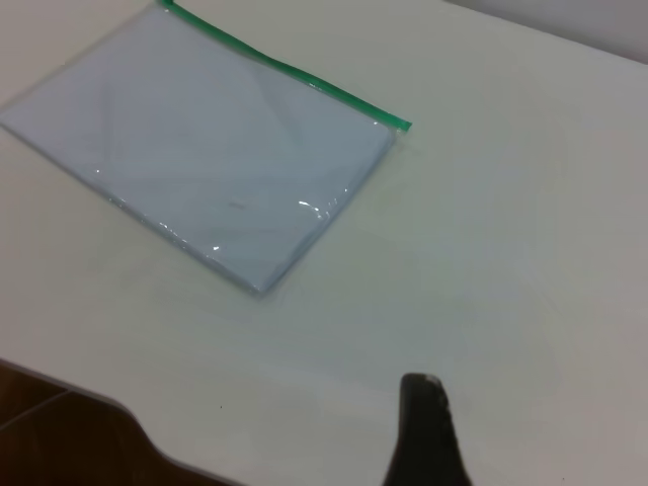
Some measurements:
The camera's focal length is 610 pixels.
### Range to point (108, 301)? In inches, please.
18.5

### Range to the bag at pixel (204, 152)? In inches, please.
21.7

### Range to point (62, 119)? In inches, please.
21.9

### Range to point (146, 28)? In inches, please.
24.7

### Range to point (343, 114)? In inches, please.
23.2

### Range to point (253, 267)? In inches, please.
19.5

